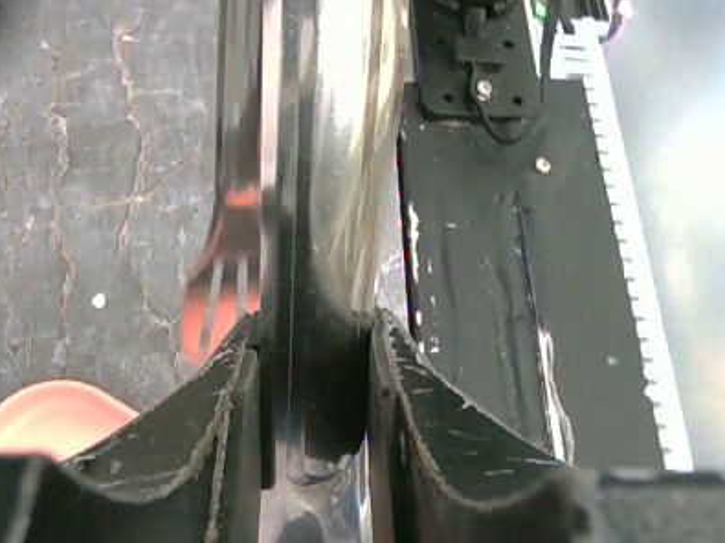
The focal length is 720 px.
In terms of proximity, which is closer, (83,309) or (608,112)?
(83,309)

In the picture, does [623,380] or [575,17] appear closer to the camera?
[623,380]

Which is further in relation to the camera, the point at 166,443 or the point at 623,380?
the point at 623,380

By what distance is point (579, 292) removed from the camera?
0.38 m

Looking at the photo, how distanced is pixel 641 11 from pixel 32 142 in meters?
0.38

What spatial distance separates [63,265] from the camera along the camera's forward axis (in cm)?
34.3

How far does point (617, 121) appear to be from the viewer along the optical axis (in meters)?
0.42

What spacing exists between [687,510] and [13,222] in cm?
36.7

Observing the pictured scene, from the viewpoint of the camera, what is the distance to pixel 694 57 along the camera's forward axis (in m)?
0.45

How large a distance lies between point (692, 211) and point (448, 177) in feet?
0.45

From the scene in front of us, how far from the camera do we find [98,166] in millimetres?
365

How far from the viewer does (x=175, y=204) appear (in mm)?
364

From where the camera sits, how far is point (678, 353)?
37.1cm

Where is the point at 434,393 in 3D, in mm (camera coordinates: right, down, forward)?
(9, 16, 97)

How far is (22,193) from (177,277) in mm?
92

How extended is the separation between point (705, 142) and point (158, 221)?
1.033ft

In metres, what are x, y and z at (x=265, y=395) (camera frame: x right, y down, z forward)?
(-0.013, 0.017, 0.099)

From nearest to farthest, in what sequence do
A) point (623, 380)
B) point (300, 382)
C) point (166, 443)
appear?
point (166, 443)
point (300, 382)
point (623, 380)

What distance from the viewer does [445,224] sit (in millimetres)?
381

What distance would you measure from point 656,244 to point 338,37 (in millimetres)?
333

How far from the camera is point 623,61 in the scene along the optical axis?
44.0 centimetres

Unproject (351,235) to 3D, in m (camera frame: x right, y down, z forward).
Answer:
(-0.002, -0.006, 0.115)

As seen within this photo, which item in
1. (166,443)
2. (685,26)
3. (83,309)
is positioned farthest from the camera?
(685,26)
